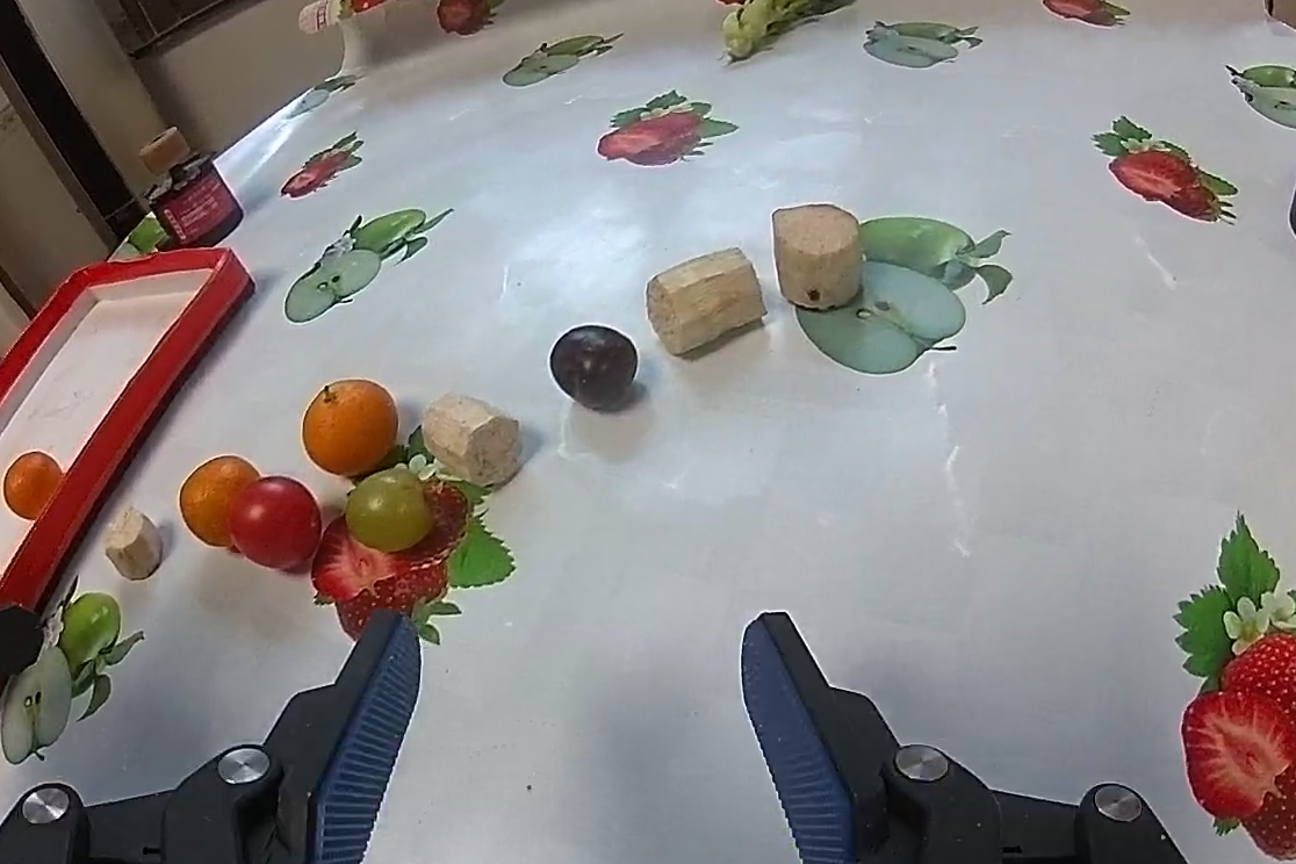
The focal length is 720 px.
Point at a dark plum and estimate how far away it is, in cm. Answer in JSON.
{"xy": [592, 368], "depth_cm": 22.5}
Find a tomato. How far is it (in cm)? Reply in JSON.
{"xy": [273, 522], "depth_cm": 21.6}
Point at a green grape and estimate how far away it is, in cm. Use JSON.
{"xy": [388, 509], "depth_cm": 21.2}
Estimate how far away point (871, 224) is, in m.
0.261
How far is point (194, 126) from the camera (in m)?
1.876
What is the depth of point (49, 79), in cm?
133.1
